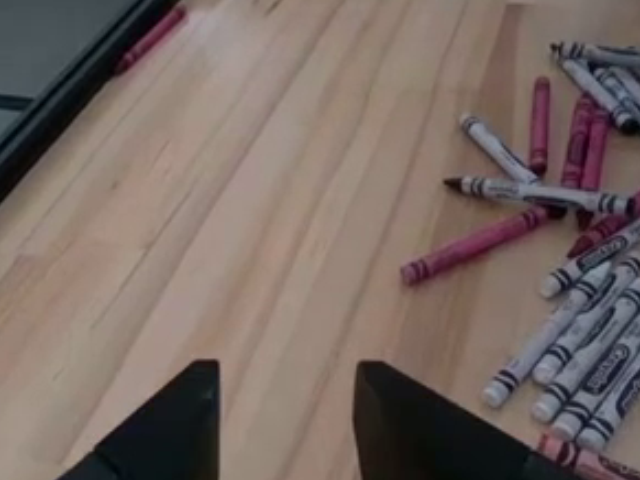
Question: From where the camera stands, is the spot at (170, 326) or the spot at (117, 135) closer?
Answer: The spot at (170, 326).

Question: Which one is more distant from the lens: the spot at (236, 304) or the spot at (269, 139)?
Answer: The spot at (269, 139).

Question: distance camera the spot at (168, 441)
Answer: ~7.4 centimetres.

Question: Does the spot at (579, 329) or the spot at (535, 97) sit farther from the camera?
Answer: The spot at (535, 97).

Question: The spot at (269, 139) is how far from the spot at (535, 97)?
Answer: ~15.3 centimetres.

